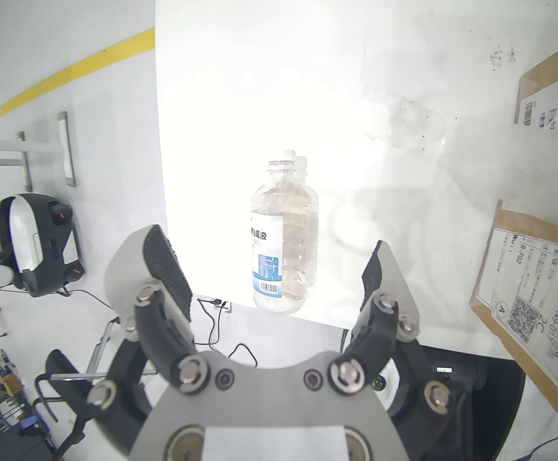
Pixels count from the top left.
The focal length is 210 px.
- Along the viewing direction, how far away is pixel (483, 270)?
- about 20.1 centimeters
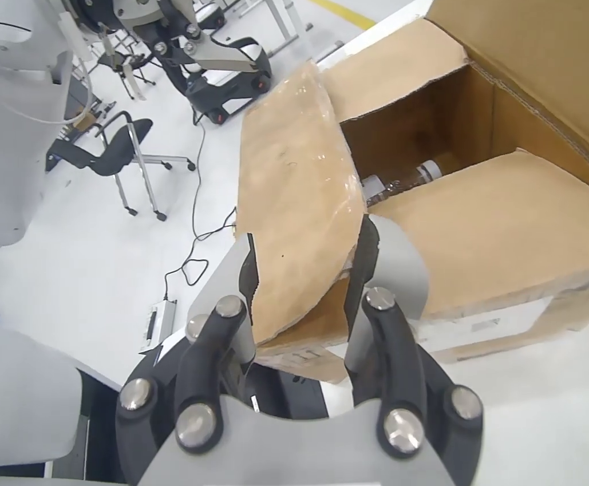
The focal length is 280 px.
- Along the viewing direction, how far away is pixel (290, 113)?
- about 28.0 centimeters
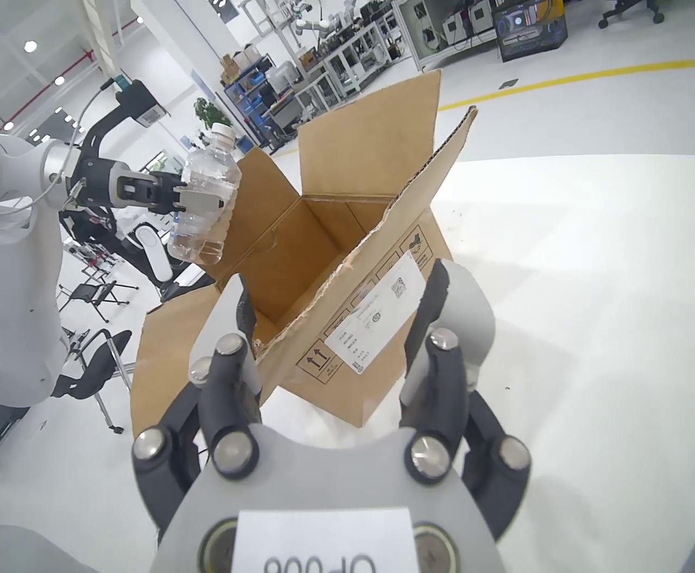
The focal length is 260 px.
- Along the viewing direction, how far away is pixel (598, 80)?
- about 135.7 centimeters
